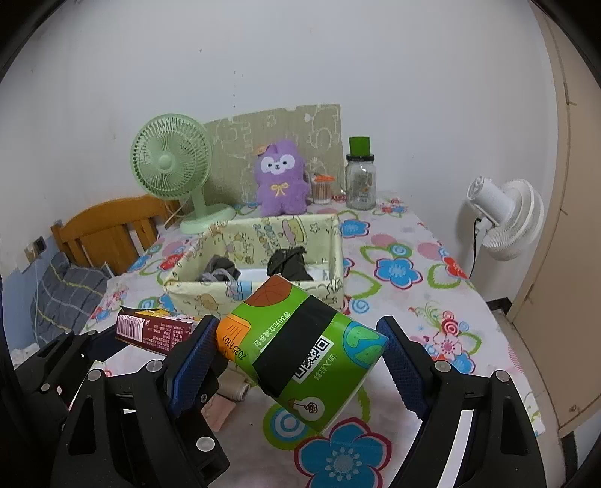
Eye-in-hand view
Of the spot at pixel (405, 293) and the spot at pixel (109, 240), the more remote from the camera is the spot at pixel (109, 240).
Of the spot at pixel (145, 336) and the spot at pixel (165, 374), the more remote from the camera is the spot at pixel (145, 336).
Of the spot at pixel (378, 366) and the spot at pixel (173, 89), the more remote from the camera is the spot at pixel (173, 89).
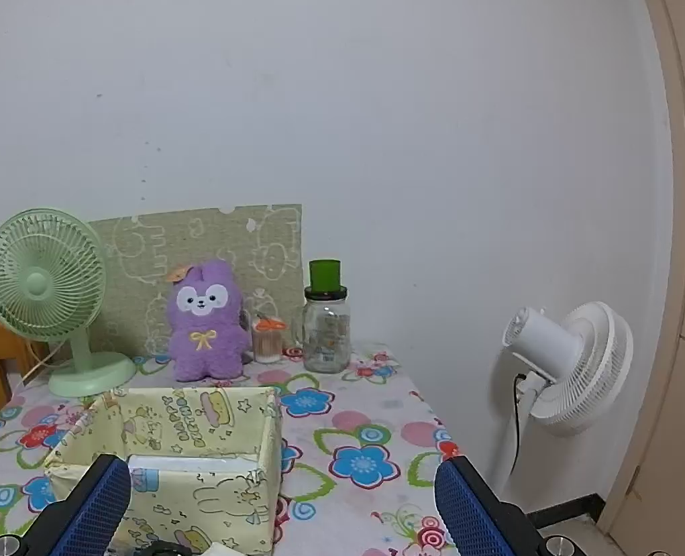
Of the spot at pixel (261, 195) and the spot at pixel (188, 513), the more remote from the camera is the spot at pixel (261, 195).
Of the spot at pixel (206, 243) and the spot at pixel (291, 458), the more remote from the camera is the spot at pixel (206, 243).
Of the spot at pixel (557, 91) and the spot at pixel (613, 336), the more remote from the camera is the spot at pixel (557, 91).
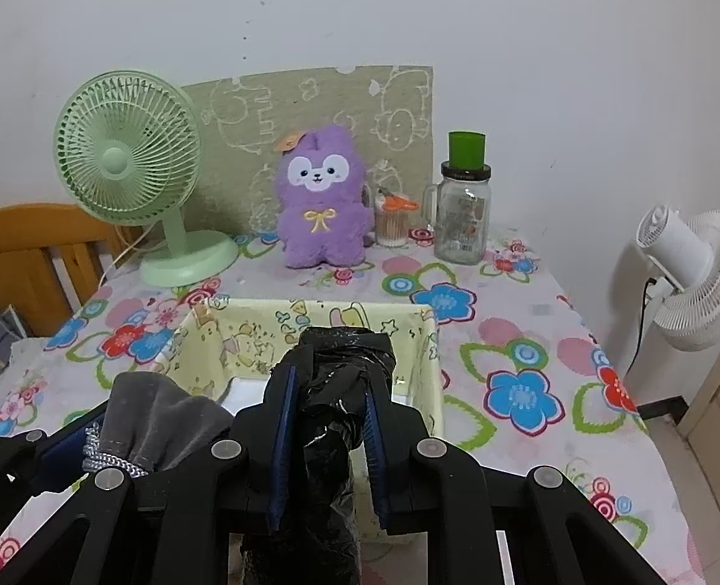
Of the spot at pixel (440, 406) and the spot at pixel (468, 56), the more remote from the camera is the spot at pixel (468, 56).
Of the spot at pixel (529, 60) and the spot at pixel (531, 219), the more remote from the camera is the spot at pixel (531, 219).
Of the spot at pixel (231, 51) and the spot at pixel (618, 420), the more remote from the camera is the spot at pixel (231, 51).
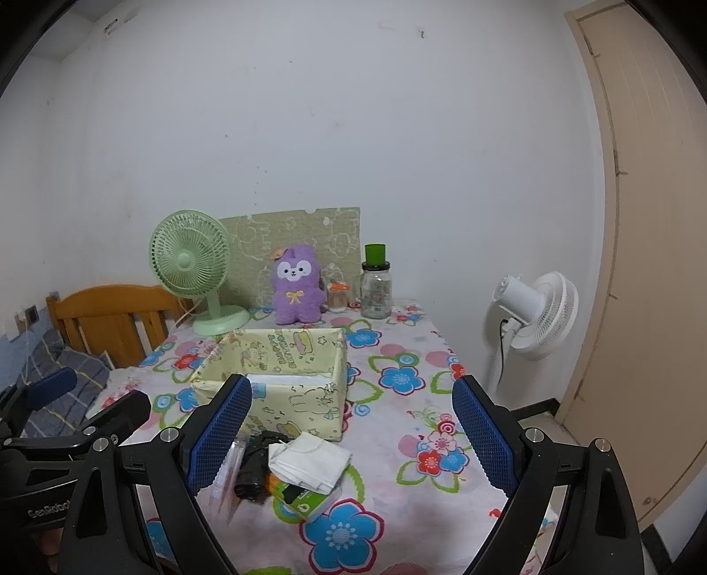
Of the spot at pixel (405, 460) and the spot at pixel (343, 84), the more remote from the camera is the spot at pixel (343, 84).
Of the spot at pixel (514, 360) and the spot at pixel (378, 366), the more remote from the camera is the spot at pixel (514, 360).
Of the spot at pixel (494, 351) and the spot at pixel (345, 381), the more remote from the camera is the spot at pixel (494, 351).
